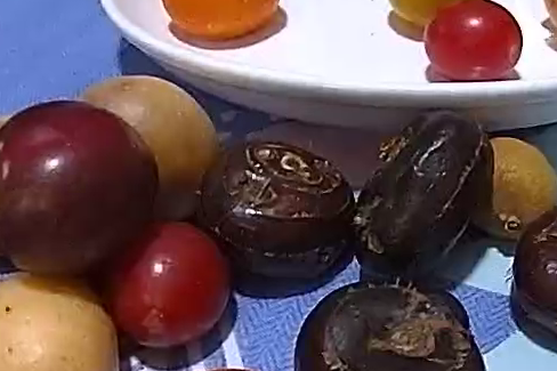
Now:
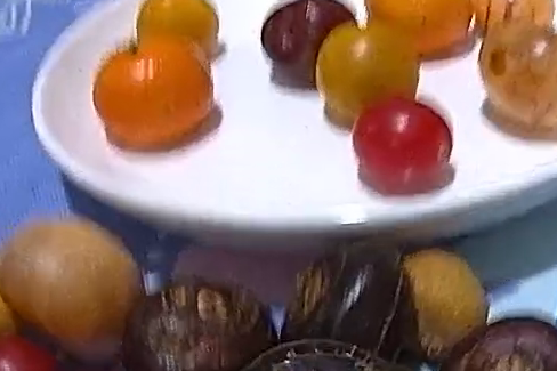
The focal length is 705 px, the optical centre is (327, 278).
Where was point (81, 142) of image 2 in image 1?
[151, 26]
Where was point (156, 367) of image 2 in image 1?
[236, 214]
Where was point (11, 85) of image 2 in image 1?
out of view
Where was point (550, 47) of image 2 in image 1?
out of view
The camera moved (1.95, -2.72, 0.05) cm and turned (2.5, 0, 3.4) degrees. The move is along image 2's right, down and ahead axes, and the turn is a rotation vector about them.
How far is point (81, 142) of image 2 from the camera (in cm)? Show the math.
Match in image 1: (151, 26)
Lens distortion: too large to triangulate
Estimated depth ≈ 24.9 cm
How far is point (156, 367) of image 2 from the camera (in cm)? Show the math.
Match in image 1: (236, 214)
Lens distortion: small
Without the rotation = (236, 214) rotated by (-2.5, 0, -3.4) degrees = (234, 250)
Parallax in y = 250 - 367 = -117 px
Pixels from centre = 250 - 278 = -28 px
Depth = (focal length · move down - pixels from centre · move ahead) / parallax = (705 · (-2.72) - (-28) · 0.05) / (-117) = (-1917.6 - (-1.4)) / (-117) = -1916.2 / (-117) = 16.4 cm
